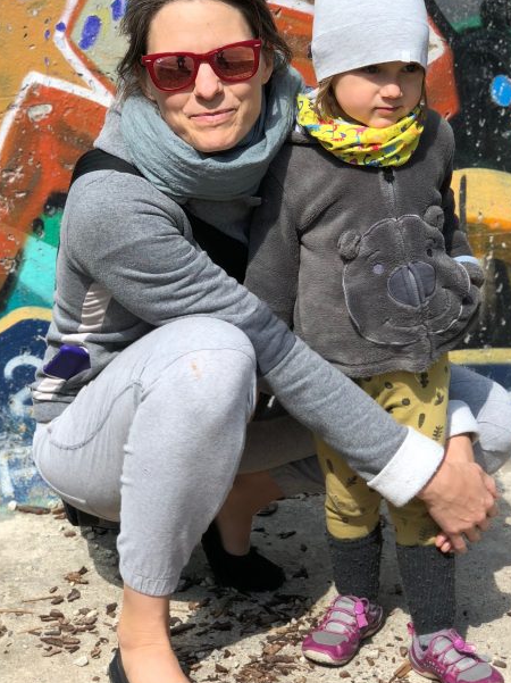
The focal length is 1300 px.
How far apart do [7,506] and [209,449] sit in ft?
3.99

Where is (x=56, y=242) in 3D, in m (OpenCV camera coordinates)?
(-0.52, -0.26, 3.40)

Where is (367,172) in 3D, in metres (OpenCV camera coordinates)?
(0.22, -0.34, 2.60)

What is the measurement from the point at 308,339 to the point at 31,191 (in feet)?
3.44

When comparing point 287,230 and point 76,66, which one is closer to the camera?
point 287,230

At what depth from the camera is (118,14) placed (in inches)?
130

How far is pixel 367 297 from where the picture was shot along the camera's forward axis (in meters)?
2.60

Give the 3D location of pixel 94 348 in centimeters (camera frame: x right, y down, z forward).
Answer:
(-33, 1, 273)

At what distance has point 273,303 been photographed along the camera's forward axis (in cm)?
268

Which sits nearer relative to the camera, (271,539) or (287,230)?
(287,230)

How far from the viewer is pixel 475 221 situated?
3.61 meters

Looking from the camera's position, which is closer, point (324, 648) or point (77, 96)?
point (324, 648)

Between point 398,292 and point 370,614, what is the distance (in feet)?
2.35

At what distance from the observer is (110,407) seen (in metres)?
2.54

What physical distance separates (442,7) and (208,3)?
1.13 meters

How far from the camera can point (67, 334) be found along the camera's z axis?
2768 millimetres

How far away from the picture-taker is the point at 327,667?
2.75 metres

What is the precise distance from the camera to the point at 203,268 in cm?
252

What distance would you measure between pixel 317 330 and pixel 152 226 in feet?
1.35

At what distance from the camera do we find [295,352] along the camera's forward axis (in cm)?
255

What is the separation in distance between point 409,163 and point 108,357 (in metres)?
0.74
